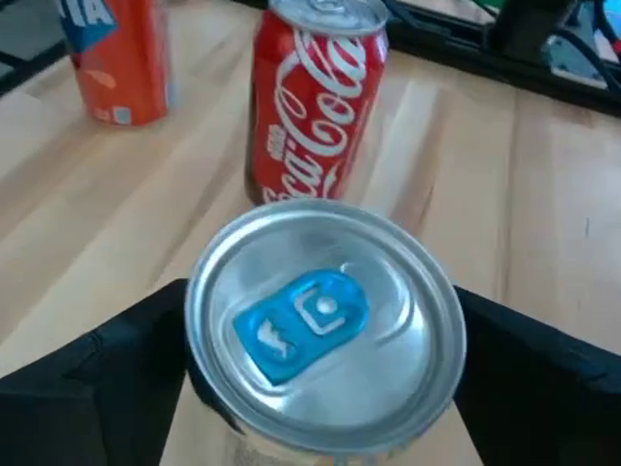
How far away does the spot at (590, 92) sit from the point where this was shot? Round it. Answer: 41 centimetres
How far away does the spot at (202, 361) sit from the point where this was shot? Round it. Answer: 7 centimetres
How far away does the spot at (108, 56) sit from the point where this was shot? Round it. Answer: 24 centimetres
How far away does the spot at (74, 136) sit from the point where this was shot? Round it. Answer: 28 centimetres
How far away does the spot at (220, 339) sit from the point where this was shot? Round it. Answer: 7 centimetres
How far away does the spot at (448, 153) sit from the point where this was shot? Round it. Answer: 34 centimetres
